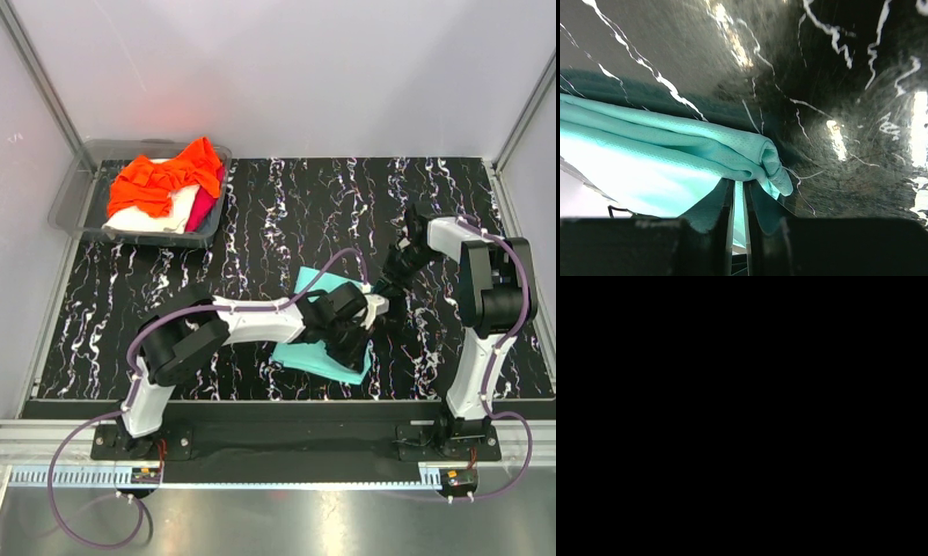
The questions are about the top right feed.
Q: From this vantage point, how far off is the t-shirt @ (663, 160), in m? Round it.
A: 0.14 metres
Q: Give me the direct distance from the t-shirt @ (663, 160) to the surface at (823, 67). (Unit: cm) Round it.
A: 10 centimetres
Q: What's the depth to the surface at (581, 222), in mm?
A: 33 millimetres
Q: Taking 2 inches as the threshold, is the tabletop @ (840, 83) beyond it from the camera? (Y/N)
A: Y
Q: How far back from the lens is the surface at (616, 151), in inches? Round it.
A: 6 inches
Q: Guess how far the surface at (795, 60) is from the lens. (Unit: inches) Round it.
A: 3 inches
